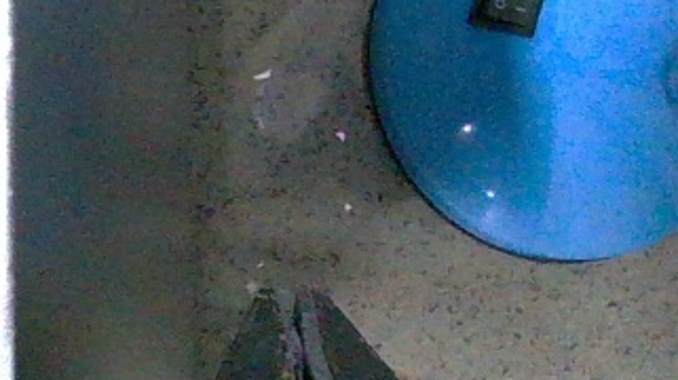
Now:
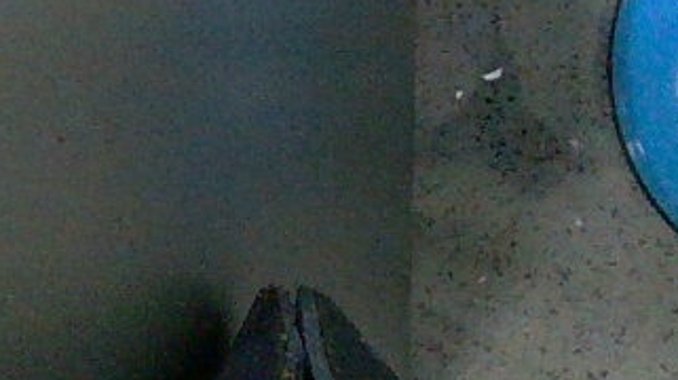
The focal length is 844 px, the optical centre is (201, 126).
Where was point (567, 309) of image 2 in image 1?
[340, 288]
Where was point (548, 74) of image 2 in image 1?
[314, 73]
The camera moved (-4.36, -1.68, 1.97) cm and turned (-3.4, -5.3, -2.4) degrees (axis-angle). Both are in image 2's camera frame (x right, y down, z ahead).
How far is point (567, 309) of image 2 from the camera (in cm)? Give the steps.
In image 1: (340, 288)
Lens distortion: small
Without the rotation = (340, 288) rotated by (3.4, 5.3, 2.4) degrees = (414, 247)
Shift in x = 414 - 567 = -153 px
Pixels from centre = 414 - 201 = 213 px
Depth = (focal length · move right - pixels from centre · move ahead) / shift = (844 · (-4.36) - 213 · 1.97) / (-153) = (-3679.84 - 419.61) / (-153) = -4099.45 / (-153) = 26.8 cm
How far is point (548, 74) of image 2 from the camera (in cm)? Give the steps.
In image 1: (314, 73)
Lens distortion: small
Without the rotation = (314, 73) rotated by (3.4, 5.3, 2.4) degrees = (399, 28)
Shift in x = 399 - 548 = -149 px
Pixels from centre = 399 - 201 = 198 px
Depth = (focal length · move right - pixels from centre · move ahead) / shift = (844 · (-4.36) - 198 · 1.97) / (-149) = (-3679.84 - 390.06) / (-149) = -4069.9 / (-149) = 27.3 cm
